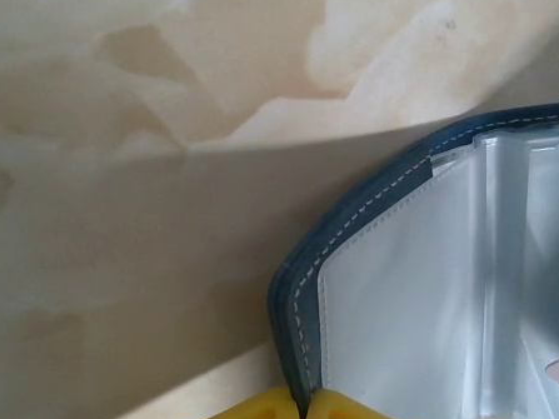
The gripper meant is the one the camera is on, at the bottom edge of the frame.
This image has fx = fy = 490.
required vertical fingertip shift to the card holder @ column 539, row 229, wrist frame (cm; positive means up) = 1.8
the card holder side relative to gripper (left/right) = right
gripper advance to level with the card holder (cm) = 4.7
